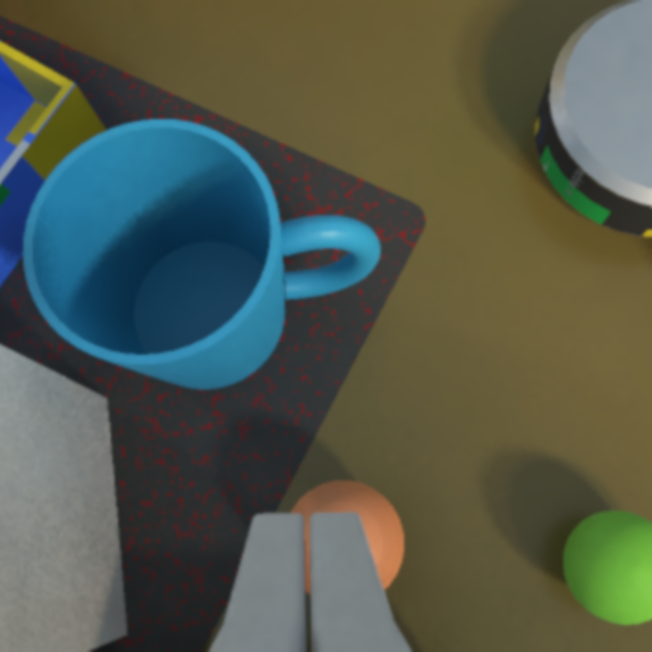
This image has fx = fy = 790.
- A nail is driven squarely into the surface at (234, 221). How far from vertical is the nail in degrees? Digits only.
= 84
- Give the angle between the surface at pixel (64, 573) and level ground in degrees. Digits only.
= 90
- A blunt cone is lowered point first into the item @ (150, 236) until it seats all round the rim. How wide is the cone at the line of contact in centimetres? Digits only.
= 7.0
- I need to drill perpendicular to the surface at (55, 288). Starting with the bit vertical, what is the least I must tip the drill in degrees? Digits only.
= 86
